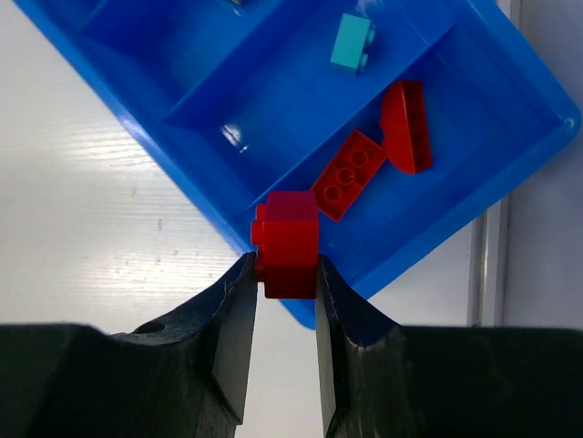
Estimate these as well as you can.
Q: how far the red brick at column 290, row 243 from pixel column 414, row 145
A: ~0.163 m.
Q: Is pixel column 250, row 171 farther from the camera than the red brick at column 290, row 243, or is it the other way around?
A: Pixel column 250, row 171.
Q: what depth is pixel column 412, row 103 at
A: ~0.250 m.
Q: Guess how far pixel column 360, row 186 is from the lens.
A: ~0.266 m.
Q: which of pixel column 445, row 387 and pixel column 547, row 15 does the camera see from farther away
A: Pixel column 547, row 15.
Q: Give me the direct distance from pixel column 360, row 186 to pixel column 412, row 103.
A: ~0.068 m.
Q: Work out how far pixel column 547, row 234 is from the camera's viewpoint.
A: ~0.276 m.
Q: For the log: distance between pixel column 547, row 15 and pixel column 547, row 234?
A: ~0.162 m.
